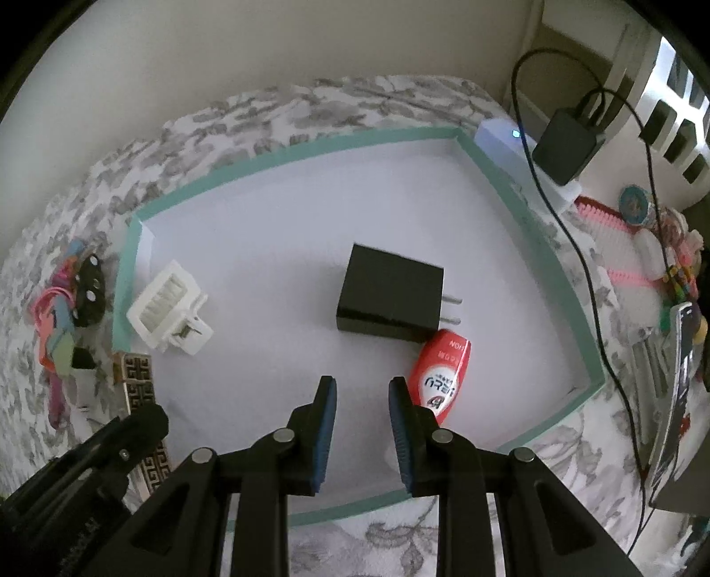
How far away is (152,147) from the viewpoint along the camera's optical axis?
0.247 meters

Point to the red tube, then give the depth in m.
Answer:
(442, 373), 0.129 m

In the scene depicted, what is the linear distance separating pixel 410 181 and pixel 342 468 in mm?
207

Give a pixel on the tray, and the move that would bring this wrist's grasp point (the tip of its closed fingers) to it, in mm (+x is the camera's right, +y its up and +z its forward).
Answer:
(311, 151), offset (-40, 163, 57)

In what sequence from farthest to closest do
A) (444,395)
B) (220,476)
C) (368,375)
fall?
1. (368,375)
2. (444,395)
3. (220,476)

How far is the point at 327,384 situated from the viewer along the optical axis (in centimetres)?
11.6

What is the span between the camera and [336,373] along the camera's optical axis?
0.494ft

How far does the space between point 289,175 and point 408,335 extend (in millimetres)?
157

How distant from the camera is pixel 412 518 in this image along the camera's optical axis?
123 mm

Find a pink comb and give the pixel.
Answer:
[599, 213]

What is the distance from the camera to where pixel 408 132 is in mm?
190

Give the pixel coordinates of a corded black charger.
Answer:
[568,142]

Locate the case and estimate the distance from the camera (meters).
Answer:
(133, 377), 0.102 meters

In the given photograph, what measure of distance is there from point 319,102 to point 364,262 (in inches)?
10.16

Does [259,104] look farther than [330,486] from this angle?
Yes

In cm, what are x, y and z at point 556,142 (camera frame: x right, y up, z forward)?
(16.3, 14.2, 14.9)

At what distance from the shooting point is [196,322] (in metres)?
0.145

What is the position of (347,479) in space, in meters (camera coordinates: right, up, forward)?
(-0.007, -0.091, 0.130)

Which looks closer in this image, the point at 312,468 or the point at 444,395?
the point at 312,468

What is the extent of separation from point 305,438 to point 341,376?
69 millimetres

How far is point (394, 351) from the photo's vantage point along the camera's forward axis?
155mm

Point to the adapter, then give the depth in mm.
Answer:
(391, 293), 136 mm

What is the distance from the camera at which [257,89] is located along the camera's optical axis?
0.919 feet
